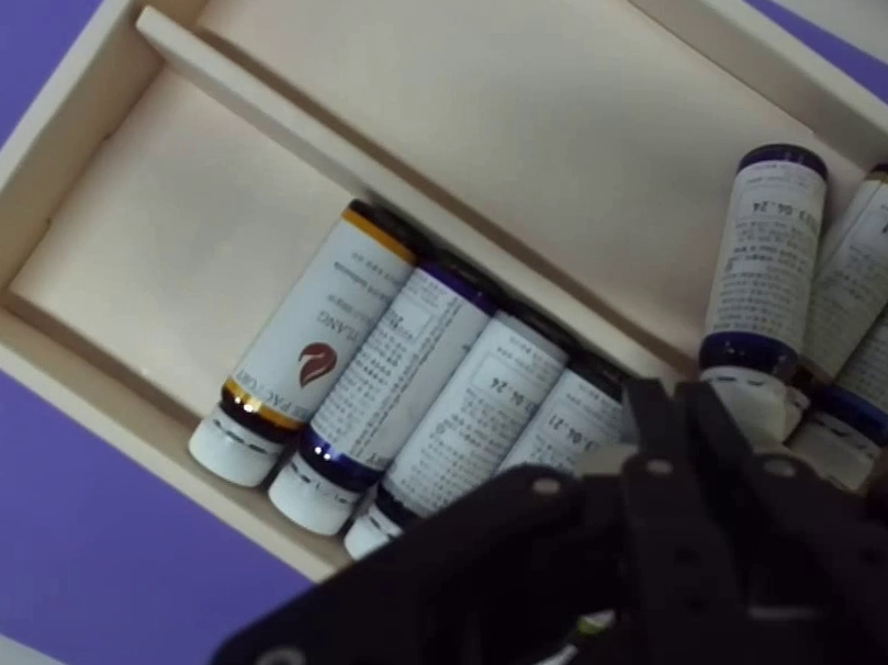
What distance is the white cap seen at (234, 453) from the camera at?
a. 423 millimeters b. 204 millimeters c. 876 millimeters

b.

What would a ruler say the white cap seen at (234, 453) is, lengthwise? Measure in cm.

2.1 centimeters

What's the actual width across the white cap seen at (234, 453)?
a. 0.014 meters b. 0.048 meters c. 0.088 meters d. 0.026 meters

a.

